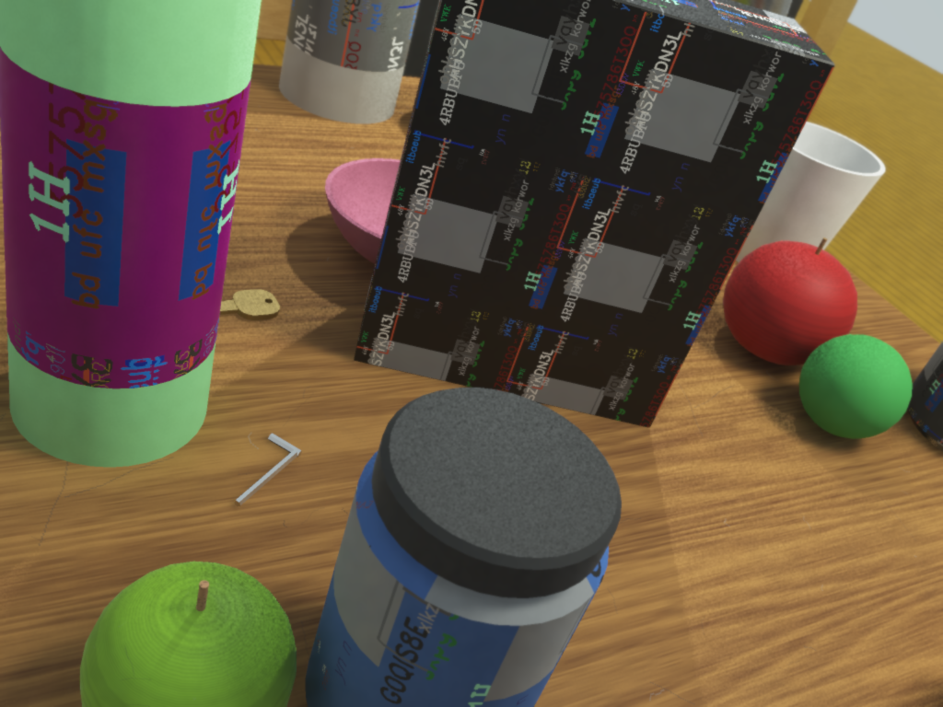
**I want to know how far the hex key at [273, 470] is from the camera.**
37.0 cm

**Camera-to-ball at [855, 386] range?**
47.2 cm

**Depth estimate for the point at [149, 283], please.**
30.8 cm

**Judging by depth only, is the box at [581, 191] nearer to the viewer than the point at [245, 168]? True or false?**
True

**Give the depth of the point at [73, 464] relative to the camera.**
34.9 cm

**Which is closer to where the photo was taken from, the point at [247, 466] or the point at [546, 417]?**
The point at [546, 417]

**How far away does the point at [608, 89] sit from the point where this was shot?**
36.4 cm

